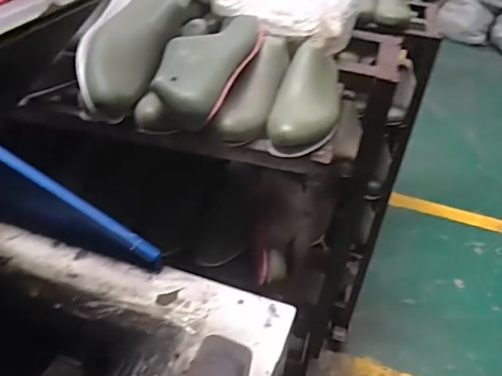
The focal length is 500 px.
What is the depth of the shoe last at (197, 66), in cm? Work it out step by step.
Edge pixels: (236, 16), (158, 132)
True size ≈ 19.4 cm
Size in pixels = √((236 - 158)² + (132 - 16)²) = 140 px
Distance from the camera = focal length × true size / size in pixels = 500 × 19.4 / 140 = 69.3 cm
